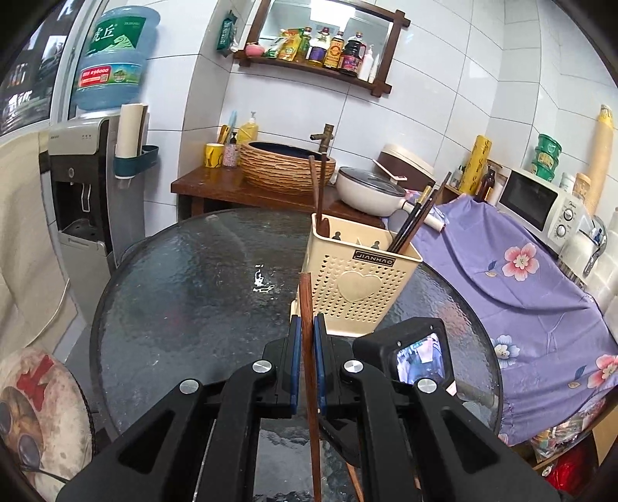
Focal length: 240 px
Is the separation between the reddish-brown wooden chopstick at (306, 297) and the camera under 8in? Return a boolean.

True

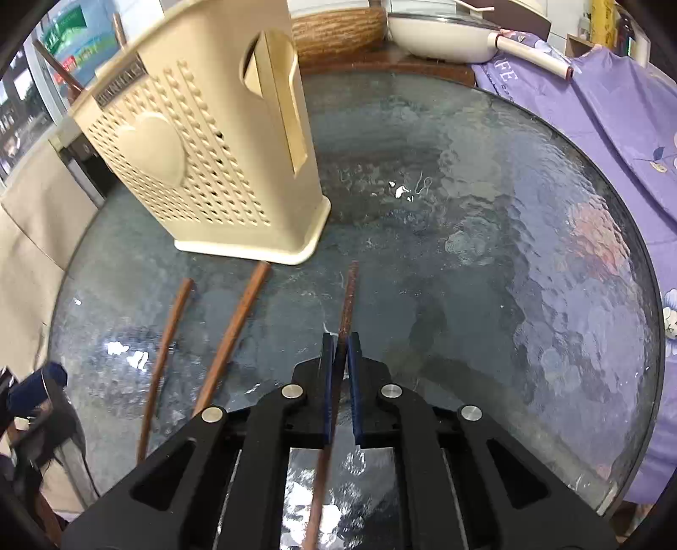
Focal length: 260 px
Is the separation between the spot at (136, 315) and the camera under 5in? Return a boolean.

False

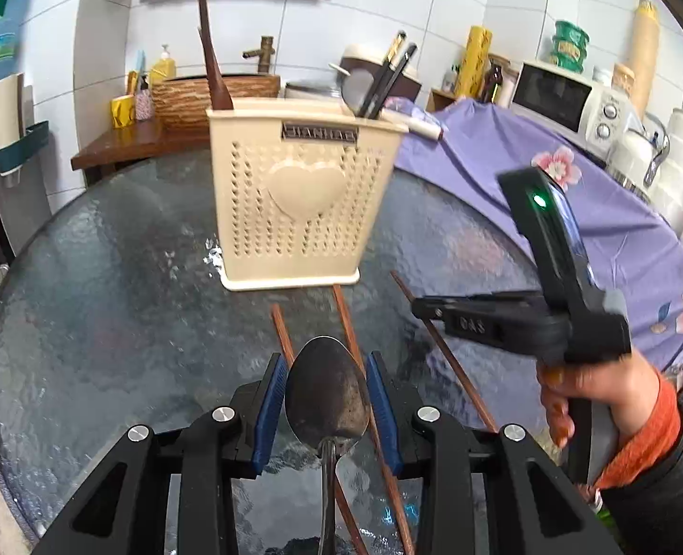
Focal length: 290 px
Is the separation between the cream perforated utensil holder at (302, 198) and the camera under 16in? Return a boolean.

True

